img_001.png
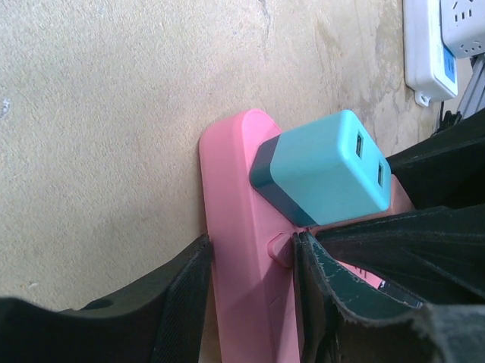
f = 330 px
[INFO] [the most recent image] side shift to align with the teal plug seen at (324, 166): 1.0 in right
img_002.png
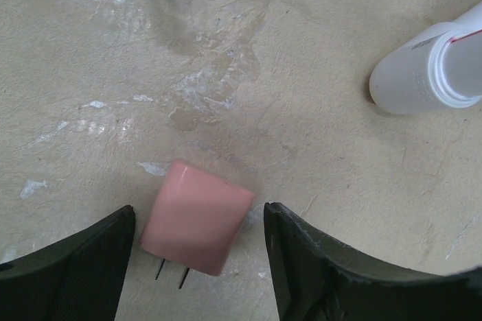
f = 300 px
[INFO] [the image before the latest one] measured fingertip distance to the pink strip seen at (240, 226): 0.6 in
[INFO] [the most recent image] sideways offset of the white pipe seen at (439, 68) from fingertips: 3.8 in right
